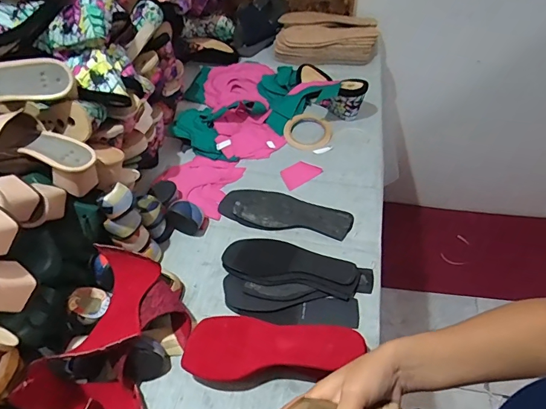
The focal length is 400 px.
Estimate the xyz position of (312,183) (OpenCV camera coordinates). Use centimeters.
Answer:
(7.7, -4.1, 79.2)

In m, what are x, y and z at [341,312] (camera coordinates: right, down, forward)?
(0.104, 0.164, 0.611)

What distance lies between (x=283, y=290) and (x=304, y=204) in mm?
183

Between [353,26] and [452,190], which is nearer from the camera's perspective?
[353,26]

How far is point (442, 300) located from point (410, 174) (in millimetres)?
528

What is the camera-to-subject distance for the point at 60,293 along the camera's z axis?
60.0 cm

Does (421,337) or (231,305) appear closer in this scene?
(421,337)

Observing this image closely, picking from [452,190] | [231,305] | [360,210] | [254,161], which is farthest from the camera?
[452,190]

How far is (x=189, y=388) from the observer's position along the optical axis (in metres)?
0.555

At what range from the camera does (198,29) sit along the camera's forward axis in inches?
42.71

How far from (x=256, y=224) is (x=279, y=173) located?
0.446 feet

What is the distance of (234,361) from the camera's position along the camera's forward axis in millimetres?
521

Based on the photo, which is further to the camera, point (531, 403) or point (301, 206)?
point (301, 206)

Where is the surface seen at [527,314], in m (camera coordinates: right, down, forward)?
(0.256, 0.111, 0.406)

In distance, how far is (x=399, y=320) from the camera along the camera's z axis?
139.2 cm

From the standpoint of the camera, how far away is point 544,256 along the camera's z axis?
171.1 cm

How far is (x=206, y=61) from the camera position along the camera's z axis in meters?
1.088

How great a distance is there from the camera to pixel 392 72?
1.275 metres

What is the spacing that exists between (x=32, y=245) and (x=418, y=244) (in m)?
1.559

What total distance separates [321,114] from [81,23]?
53.0 cm

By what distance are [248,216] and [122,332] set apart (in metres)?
0.290

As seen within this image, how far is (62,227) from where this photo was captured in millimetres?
590

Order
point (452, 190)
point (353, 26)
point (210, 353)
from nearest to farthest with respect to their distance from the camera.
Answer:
1. point (210, 353)
2. point (353, 26)
3. point (452, 190)
